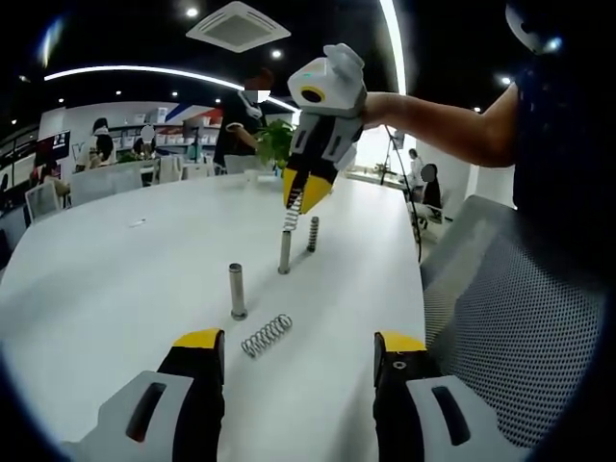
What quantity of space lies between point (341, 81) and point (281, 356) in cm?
26.3

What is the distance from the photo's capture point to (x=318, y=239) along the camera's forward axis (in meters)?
0.40

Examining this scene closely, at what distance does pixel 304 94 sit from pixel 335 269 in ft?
0.78

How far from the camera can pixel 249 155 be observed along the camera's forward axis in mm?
1335

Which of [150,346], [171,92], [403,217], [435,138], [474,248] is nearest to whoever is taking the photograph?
[150,346]

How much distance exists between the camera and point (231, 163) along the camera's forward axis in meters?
1.35

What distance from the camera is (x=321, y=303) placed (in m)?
0.22

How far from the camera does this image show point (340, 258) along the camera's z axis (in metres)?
0.34

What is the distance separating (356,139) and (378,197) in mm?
908

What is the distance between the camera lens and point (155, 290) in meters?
0.19

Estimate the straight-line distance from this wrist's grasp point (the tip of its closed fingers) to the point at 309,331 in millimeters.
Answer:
74

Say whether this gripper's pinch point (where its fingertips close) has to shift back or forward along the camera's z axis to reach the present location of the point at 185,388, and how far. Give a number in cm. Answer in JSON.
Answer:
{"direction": "back", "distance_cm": 7.1}

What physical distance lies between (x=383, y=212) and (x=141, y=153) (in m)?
3.95

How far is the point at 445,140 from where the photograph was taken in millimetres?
242

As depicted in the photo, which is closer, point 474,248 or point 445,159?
point 474,248

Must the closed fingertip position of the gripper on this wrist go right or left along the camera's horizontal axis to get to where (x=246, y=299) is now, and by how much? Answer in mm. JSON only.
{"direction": "left", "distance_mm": 69}

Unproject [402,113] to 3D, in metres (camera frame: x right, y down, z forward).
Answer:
(0.144, -0.186, 0.236)

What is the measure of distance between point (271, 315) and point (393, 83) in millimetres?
4579

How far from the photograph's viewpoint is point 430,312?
233 millimetres

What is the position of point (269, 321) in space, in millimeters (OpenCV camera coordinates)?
(-37, 83, 188)

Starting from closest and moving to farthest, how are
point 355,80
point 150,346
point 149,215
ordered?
point 150,346 < point 355,80 < point 149,215

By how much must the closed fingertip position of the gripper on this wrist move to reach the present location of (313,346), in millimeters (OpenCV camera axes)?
(3, 39, 50)

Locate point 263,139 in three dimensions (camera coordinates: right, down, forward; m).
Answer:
(-0.184, -0.430, 0.796)

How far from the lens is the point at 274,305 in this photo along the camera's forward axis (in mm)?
212

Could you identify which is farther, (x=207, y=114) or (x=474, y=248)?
(x=207, y=114)

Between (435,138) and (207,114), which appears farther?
(207,114)

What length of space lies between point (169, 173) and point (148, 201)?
6.956 ft
